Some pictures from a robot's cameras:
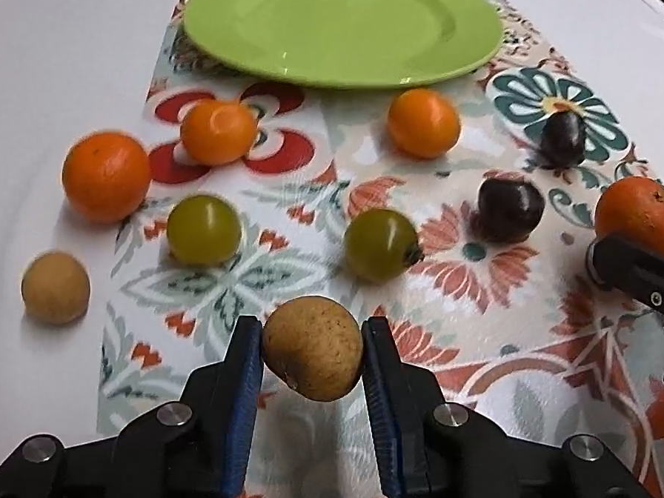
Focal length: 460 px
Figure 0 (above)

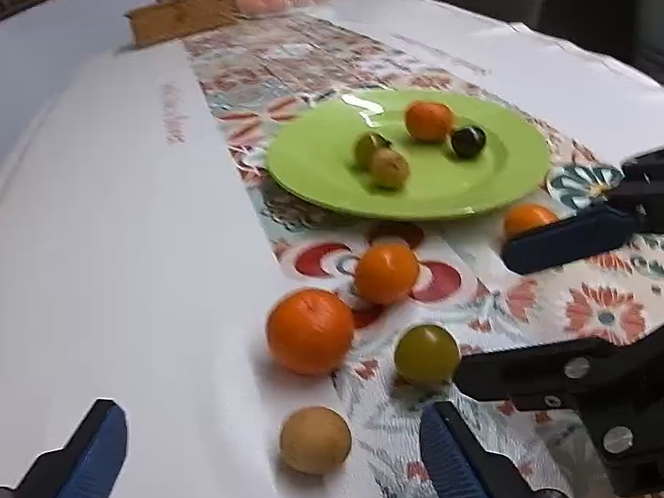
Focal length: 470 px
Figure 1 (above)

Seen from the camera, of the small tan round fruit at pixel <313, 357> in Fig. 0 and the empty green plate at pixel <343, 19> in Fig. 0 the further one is the empty green plate.
